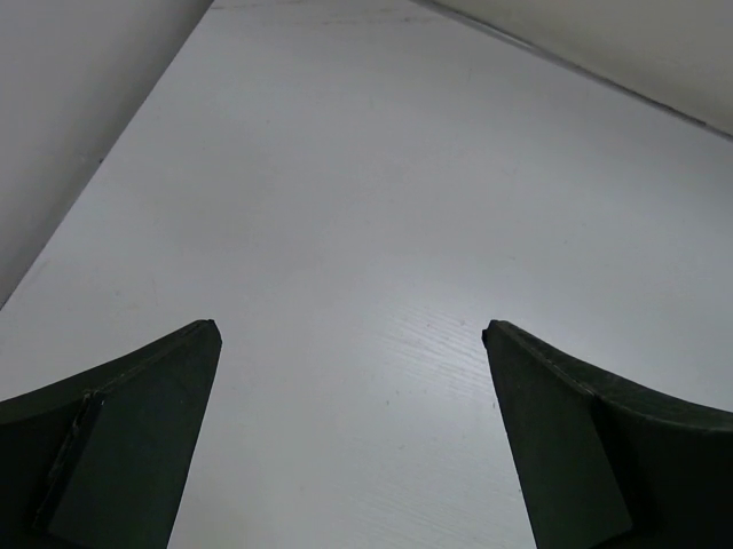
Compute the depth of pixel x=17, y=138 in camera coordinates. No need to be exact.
0.35 m
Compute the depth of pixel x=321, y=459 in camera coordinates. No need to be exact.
0.36 m
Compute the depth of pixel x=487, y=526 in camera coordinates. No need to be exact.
0.37 m
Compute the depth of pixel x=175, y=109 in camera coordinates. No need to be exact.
0.44 m
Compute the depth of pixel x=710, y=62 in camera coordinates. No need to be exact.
0.51 m
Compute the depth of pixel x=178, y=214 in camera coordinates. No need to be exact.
0.41 m
